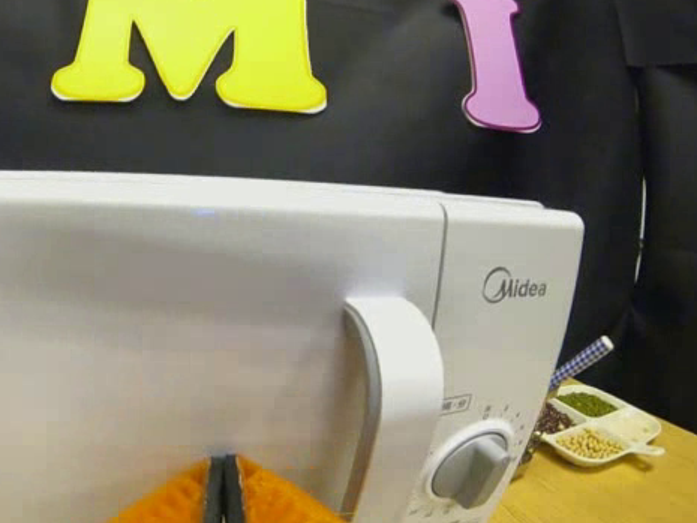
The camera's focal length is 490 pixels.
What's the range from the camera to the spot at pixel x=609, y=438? 390 millimeters
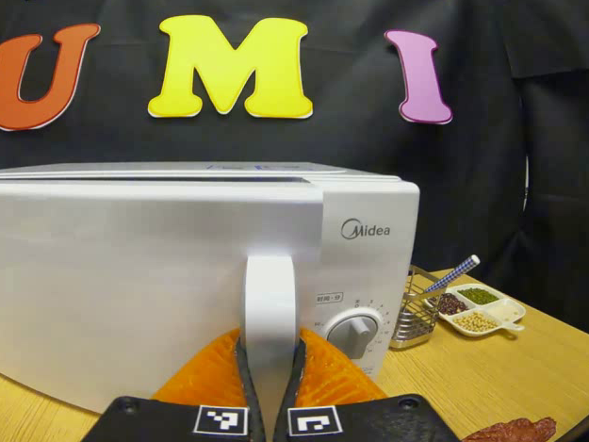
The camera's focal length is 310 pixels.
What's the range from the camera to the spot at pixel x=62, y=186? 113 millimeters
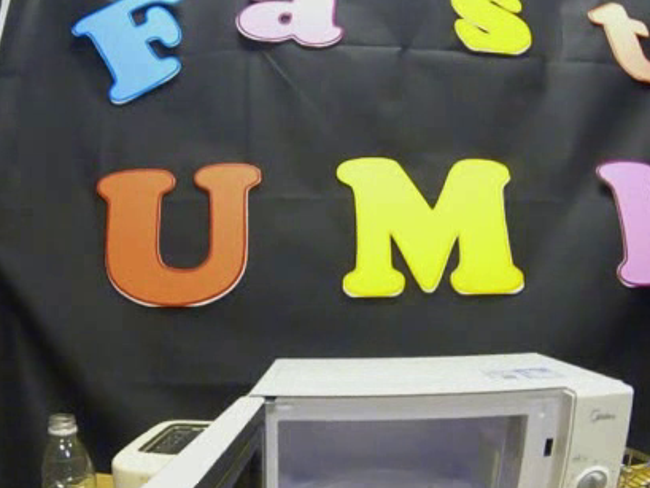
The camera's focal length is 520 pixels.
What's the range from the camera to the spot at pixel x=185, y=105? 916 millimeters
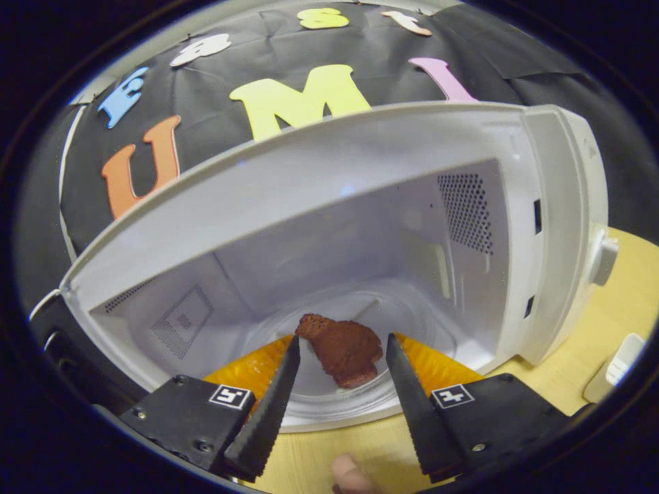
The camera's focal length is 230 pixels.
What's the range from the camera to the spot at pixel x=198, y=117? 403 millimeters
